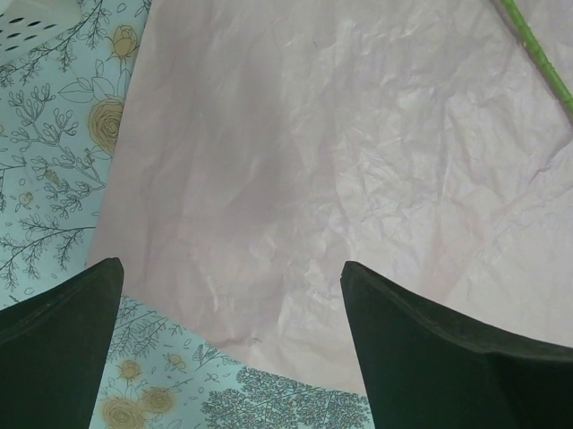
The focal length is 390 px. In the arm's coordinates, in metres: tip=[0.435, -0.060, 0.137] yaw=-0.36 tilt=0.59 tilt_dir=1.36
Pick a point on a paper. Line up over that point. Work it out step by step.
Paper: at (346, 130)
Going straight down, the gripper lands at: (254, 194)
Gap right in the image ~ 0.060 m
Gap up in the image ~ 0.046 m
Image right, in the arm's axes = (cos(yaw), sin(yaw)) = (cos(-0.36), sin(-0.36)) = (0.936, -0.352)
Image up, in the arm's axes = (-sin(yaw), cos(yaw)) = (0.352, 0.936)
Move = gap right * image right + gap up * image up = 0.060 * (0.936, -0.352) + 0.046 * (0.352, 0.936) = (0.072, 0.022) m
Goal = tip + move = (0.435, -0.060) + (0.072, 0.022) = (0.507, -0.038) m
Length of the move = sqrt(0.072**2 + 0.022**2) = 0.075 m
Lined up to begin with (within 0.02 m)? 0.075 >= 0.02, so no
